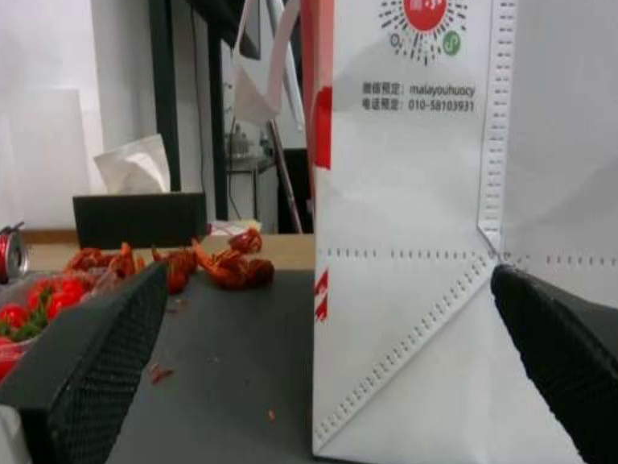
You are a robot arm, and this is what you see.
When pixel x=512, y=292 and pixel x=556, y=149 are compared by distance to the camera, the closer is pixel x=512, y=292.
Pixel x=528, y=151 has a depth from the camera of 8.1 in.
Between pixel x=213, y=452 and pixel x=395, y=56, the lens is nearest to pixel x=395, y=56.
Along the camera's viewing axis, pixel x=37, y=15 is 30.8 in out.
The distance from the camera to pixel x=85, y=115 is 31.2 in.
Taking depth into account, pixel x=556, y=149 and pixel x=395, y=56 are 3.6 in apart.
